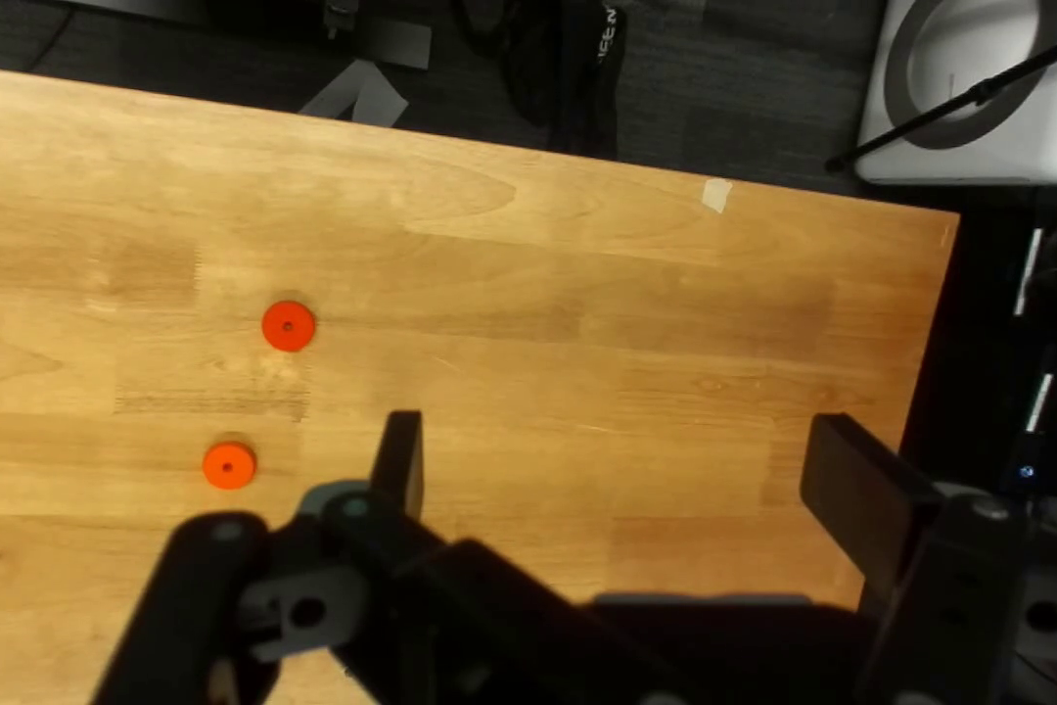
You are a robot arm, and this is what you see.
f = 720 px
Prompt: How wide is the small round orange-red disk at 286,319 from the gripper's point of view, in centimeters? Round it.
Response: 4 cm

